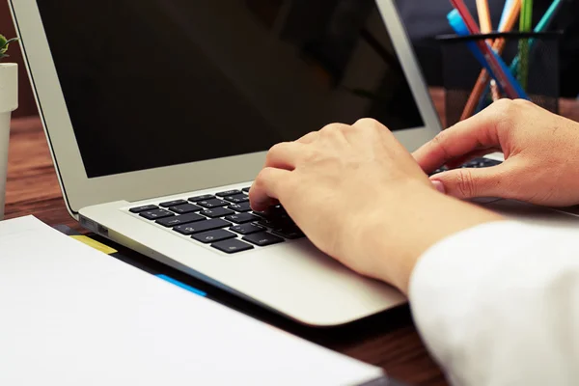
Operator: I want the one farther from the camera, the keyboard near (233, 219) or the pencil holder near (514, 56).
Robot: The pencil holder is more distant.
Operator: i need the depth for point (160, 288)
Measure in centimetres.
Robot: Its depth is about 55.3cm.
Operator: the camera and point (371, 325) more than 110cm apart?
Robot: No
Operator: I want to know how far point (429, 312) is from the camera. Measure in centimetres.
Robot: 47.8cm.
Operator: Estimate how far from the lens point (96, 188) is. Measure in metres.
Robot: It's about 0.704m away.
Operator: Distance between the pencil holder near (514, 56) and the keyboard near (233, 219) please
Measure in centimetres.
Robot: 38.9cm
